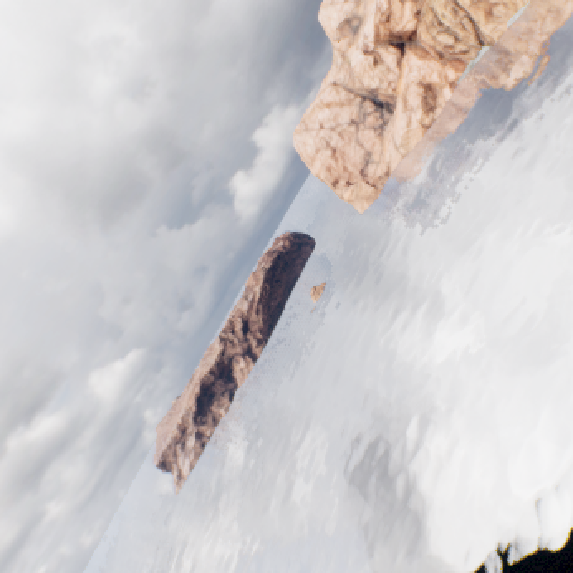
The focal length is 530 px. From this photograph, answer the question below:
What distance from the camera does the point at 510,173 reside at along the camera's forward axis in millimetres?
67738

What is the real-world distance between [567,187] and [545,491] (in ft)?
103

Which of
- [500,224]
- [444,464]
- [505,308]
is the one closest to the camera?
[444,464]

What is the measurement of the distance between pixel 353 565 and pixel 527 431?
2539cm

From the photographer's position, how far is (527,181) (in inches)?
2445

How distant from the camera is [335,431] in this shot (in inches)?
3141

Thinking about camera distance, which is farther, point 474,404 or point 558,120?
point 558,120

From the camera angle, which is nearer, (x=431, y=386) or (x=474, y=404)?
(x=474, y=404)

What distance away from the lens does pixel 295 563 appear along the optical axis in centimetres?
6928

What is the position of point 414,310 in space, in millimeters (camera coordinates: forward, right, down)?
(74768, 18572, 3165)

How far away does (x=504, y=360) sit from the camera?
48.6 m

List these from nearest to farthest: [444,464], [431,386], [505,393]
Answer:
1. [505,393]
2. [444,464]
3. [431,386]

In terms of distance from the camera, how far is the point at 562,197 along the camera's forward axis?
52949 mm

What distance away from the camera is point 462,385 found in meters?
53.2

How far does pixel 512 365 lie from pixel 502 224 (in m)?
22.1

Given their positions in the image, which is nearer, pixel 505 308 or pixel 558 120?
pixel 505 308

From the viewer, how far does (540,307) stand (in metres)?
47.3

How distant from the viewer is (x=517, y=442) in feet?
136

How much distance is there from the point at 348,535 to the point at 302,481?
22697mm

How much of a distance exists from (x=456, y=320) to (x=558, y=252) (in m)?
15.8

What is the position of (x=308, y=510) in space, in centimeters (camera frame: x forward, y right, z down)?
(7392, 341, 2999)

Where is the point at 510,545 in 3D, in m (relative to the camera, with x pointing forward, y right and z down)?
(37.27, 15.77, 17.85)

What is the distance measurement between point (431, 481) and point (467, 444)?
215 inches
